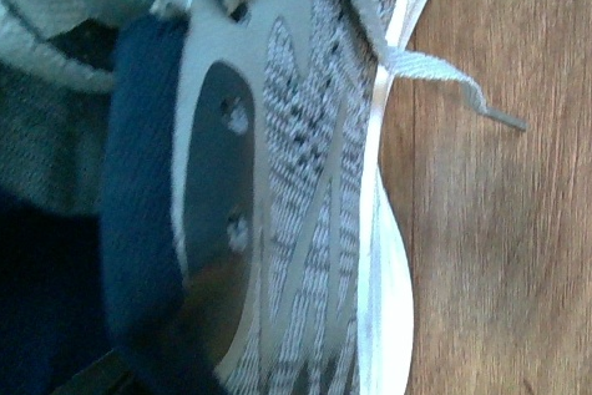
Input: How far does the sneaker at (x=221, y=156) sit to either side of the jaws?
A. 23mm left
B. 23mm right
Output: A
